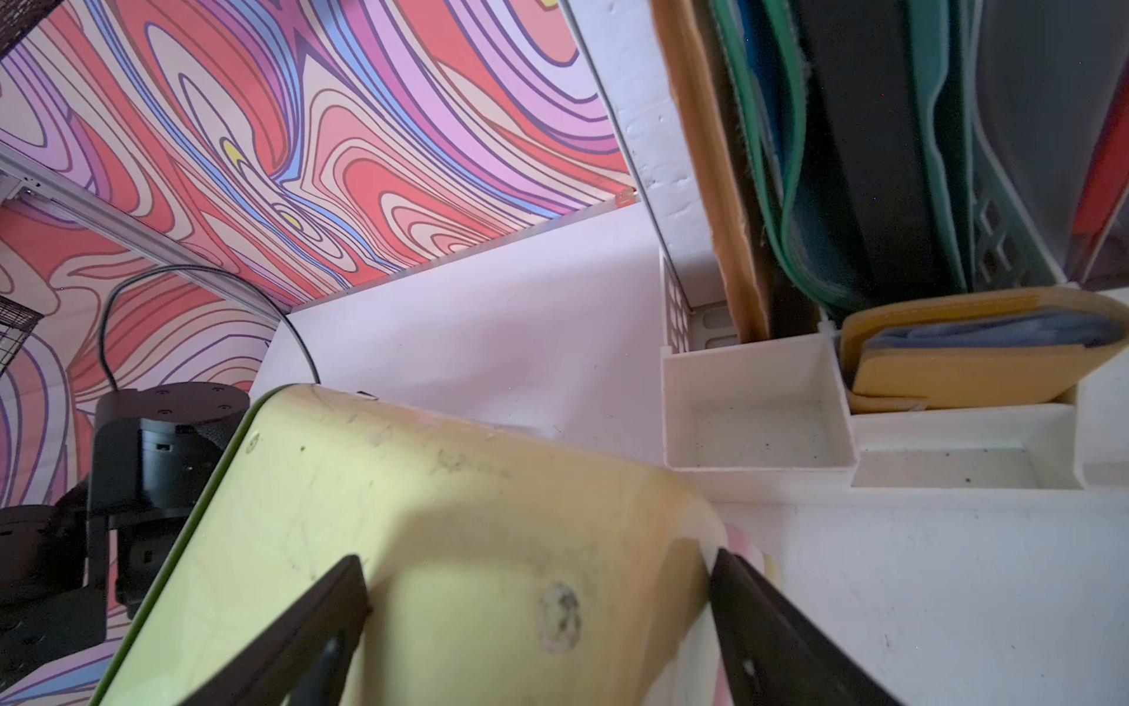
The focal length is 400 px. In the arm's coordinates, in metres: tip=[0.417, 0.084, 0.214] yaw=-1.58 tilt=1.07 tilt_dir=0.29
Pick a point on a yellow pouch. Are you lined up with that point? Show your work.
Yellow pouch: pixel (903, 378)
Where the gripper would land, going straight down: (548, 579)
Error right in the image ≈ 0.115 m
Error up in the image ≈ 0.075 m
Image right, in the arm's axes = (cos(yaw), sin(yaw)) = (cos(-1.58), sin(-1.58)) = (-0.009, -1.000)
Image up, in the arm's axes = (-sin(yaw), cos(yaw)) = (1.000, -0.009)
Move = error right · image right + error up · image up = 0.115 · (-0.009, -1.000) + 0.075 · (1.000, -0.009) = (0.074, -0.116) m
Target = tip + move = (0.417, 0.084) + (0.074, -0.116) = (0.491, -0.032) m
Distance to move = √(0.074² + (-0.116)²) = 0.138 m
Lined up (within 0.02 m)? 0.138 ≥ 0.02, so no
